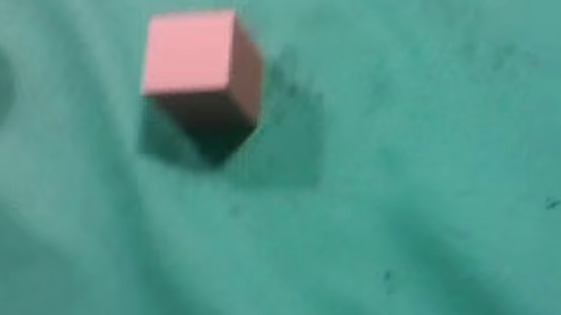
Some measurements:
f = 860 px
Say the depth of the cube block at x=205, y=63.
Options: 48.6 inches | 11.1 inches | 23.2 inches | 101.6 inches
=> 11.1 inches
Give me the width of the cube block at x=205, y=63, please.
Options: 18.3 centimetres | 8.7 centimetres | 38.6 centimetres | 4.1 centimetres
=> 4.1 centimetres
